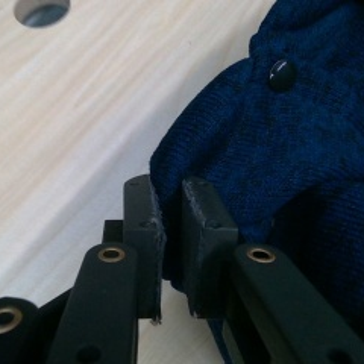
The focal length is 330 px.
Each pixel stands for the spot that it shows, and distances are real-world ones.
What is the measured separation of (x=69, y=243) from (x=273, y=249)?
0.155 meters

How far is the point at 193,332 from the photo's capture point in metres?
0.188

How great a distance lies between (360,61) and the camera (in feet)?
0.464

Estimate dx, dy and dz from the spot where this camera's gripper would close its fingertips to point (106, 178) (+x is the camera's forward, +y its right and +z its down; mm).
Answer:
(104, -45, -9)

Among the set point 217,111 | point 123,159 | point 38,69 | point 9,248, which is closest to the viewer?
point 217,111

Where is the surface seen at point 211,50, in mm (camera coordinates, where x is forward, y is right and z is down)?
(265, 22, -104)

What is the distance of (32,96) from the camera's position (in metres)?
0.236

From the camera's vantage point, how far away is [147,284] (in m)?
0.081

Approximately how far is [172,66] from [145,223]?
202 millimetres

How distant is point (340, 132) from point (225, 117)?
0.041m

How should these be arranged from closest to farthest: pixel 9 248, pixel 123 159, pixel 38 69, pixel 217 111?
pixel 217 111
pixel 9 248
pixel 123 159
pixel 38 69

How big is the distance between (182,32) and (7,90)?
0.484ft

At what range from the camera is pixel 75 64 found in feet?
0.819

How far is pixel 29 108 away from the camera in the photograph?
23.2 cm

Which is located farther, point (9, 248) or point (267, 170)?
point (9, 248)

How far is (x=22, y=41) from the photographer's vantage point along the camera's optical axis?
0.833 feet

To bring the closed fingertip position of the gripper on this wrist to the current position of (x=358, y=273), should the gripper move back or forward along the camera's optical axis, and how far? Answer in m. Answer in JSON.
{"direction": "back", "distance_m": 0.021}

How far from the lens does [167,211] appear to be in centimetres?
9.8

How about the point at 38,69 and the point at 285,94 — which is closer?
the point at 285,94

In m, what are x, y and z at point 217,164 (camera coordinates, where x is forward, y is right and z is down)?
(0.100, 0.010, -0.005)

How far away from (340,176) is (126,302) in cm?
8.0

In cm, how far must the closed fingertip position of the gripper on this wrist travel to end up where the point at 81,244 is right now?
10.9

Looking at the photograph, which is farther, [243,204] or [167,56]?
[167,56]

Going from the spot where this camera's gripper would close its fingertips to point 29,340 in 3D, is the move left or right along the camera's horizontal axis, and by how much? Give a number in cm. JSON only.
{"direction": "left", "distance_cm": 2.0}

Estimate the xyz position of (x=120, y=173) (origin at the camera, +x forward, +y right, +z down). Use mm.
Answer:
(219, -42, -6)

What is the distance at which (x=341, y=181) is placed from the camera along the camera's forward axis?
0.349 feet

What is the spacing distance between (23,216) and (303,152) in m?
0.173
